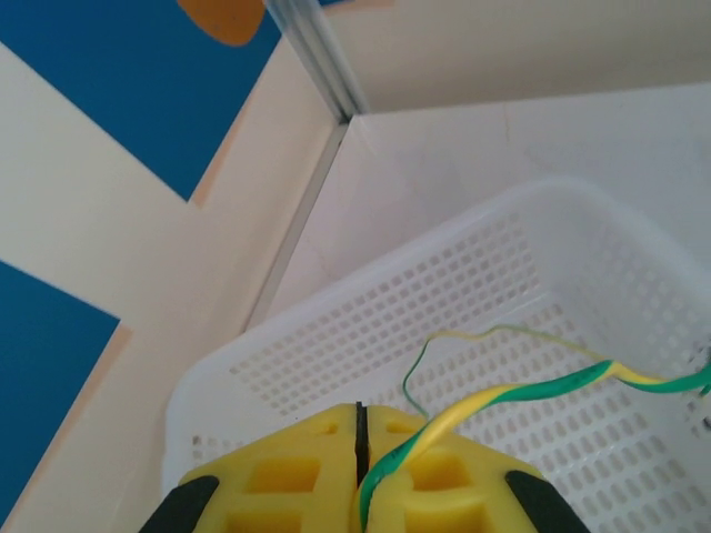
Input: Depth-wise, which is further back, the spot at pixel 618,172 or the spot at pixel 221,187?
Output: the spot at pixel 221,187
Input: Is the distance from the camera to the spot at pixel 249,478 greater than the distance to the spot at pixel 644,334? Write 1 for yes and 0 for no.
Output: 0
Input: The spot at pixel 518,439 closer than the spot at pixel 293,202? Write 1 for yes and 0 for no.
Output: 1
Input: how far is the spot at pixel 293,202 from the spot at pixel 618,172 in real life
Output: 359 millimetres
Input: I'd like the distance from the camera to the spot at pixel 283,18.
Output: 508 millimetres
